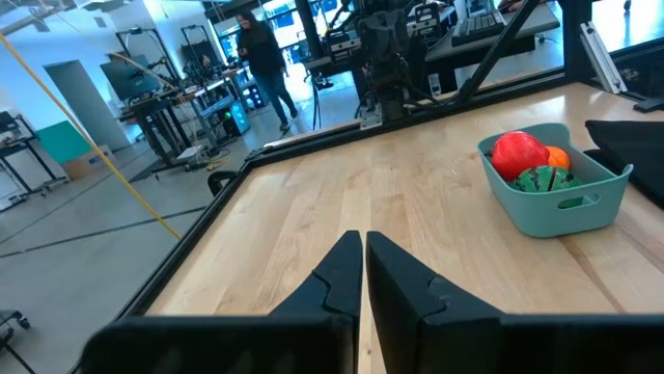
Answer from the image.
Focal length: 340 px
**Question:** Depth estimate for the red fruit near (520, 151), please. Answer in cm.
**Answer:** approx. 36.1 centimeters

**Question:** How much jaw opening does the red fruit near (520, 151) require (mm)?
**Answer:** approx. 54 millimeters

